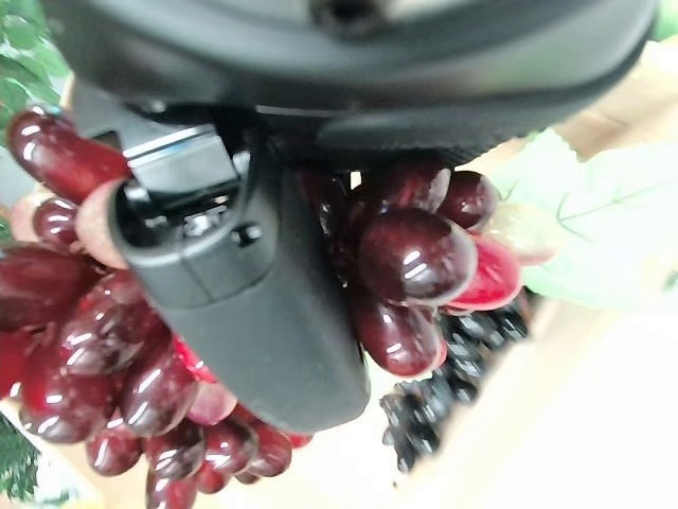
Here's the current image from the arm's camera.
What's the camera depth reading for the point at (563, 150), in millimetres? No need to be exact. Along the camera's viewing axis, the point at (563, 150) is 130 millimeters out.
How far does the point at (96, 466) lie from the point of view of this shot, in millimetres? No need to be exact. In camera coordinates, the point at (96, 466) has a depth of 105 millimeters.
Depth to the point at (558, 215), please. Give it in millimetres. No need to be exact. The point at (558, 215) appears at a camera distance of 128 millimeters.
